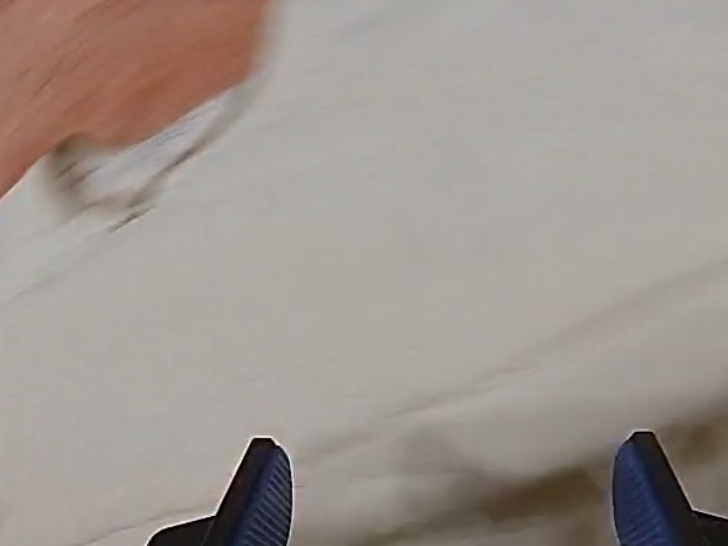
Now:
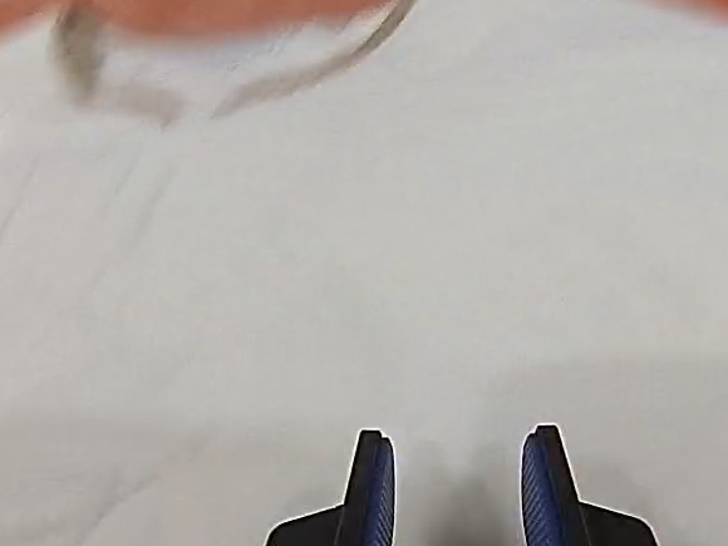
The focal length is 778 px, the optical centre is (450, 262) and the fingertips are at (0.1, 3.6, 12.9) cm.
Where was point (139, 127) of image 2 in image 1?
[101, 225]
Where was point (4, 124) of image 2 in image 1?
[21, 254]
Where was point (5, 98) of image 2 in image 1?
[18, 233]
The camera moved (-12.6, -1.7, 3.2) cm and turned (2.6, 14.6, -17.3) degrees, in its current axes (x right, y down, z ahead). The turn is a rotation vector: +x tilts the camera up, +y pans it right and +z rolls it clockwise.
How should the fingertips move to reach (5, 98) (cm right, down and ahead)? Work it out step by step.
Same point in image 1: (18, 233)
Lens distortion: noticeable, but triangulation still works here
Without the rotation = (18, 233) rotated by (-2.6, -14.6, 17.3) degrees = (-254, 80)
Parallax in x = -254 - 5 = -259 px
Pixels from centre = -254 - 450 = -704 px
Depth = (focal length * move right - pixels from centre * move ahead) / parallax = (778 * (-12.6) - (-704) * 3.2) / (-259) = (-9802.8 - (-2252.8)) / (-259) = -7550 / (-259) = 29.2 cm
Right of the camera ≈ -19.3 cm
Down from the camera ≈ -7.1 cm
From the fingertips = (right, down, depth) - fingertips = (-19.3, -7.1, 29.2) - (0.1, 3.6, 12.9) = (-19.4, -10.7, 16.3) cm
If I closed now, would that point be between the fingertips? no
